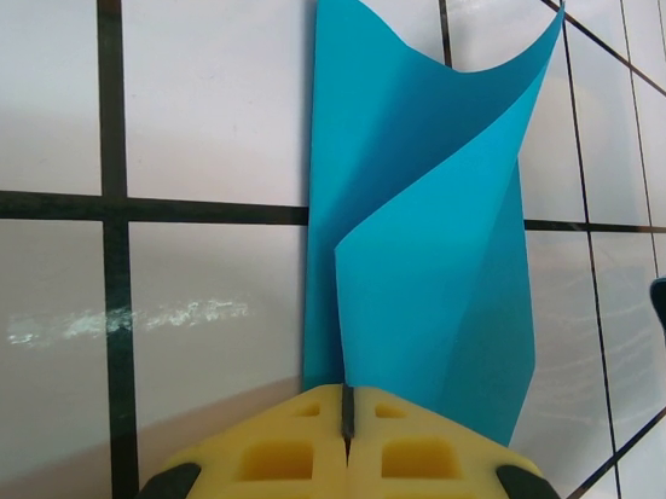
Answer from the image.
Give the 3D distance separating the spot at <567, 73> and the curling paper at <428, 222>. Tell me briefly. Roughly 15.3 centimetres.
Can you tell how far the spot at <171, 34> is from the camera? Tell me briefly. Estimated at 8.5 centimetres.
Could you estimate how far the spot at <59, 134> is from the camera? Tell me briefly. Looks like 7.2 centimetres.
What's the range from the camera to the spot at <326, 473>? Tell me briefly. Depth: 6.3 centimetres.
I want to know how far the curling paper at <428, 222> is from the camera. Tell me briefly. 10.8 centimetres, roughly.
In this image, which is closer: the spot at <289, 105> or the spot at <567, 73>? Tell me briefly. I'd say the spot at <289, 105>.
